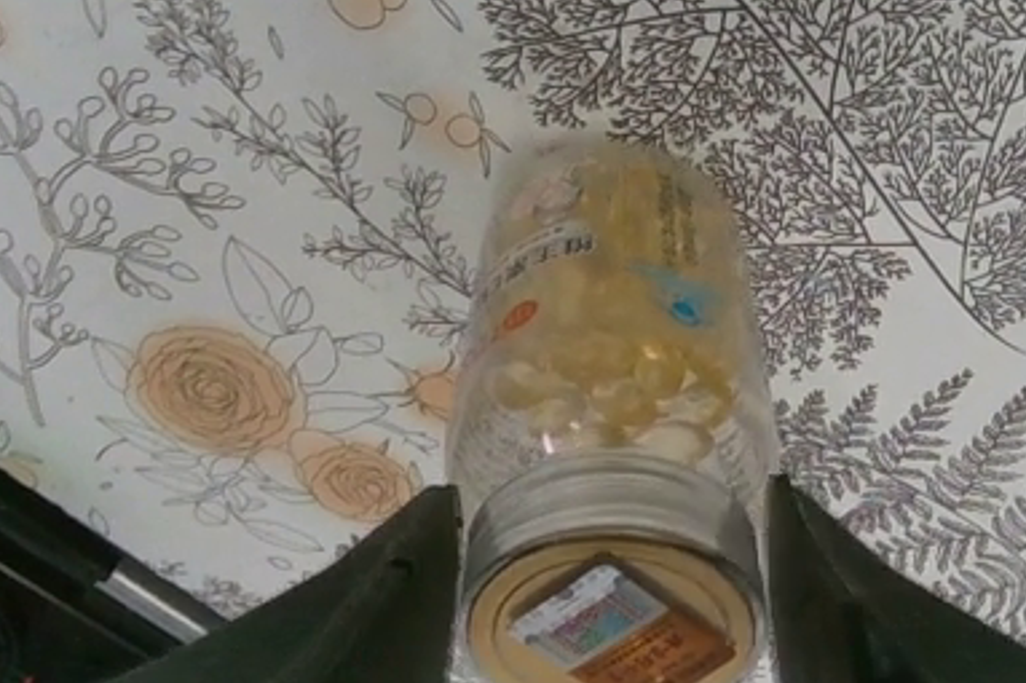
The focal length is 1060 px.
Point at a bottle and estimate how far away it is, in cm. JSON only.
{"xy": [609, 440], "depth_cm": 13.9}
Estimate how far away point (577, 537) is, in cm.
12.8
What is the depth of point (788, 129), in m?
0.198
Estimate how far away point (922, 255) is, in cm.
21.5
